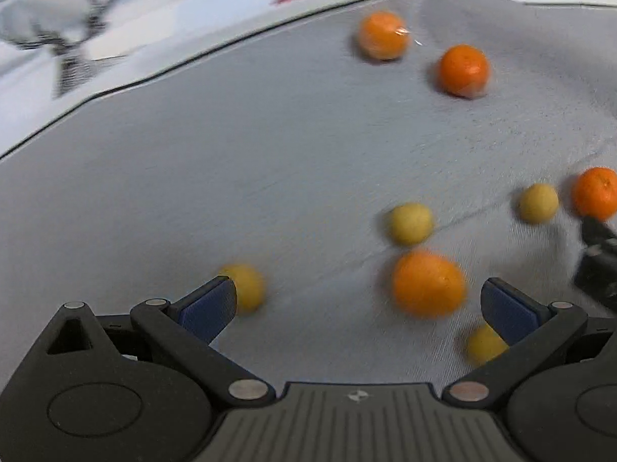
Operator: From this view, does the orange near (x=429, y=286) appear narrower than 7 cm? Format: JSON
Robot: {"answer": true}
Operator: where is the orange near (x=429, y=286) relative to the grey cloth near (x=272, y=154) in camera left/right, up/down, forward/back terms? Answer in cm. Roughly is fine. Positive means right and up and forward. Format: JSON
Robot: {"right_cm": 9, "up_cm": -7, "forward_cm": -6}
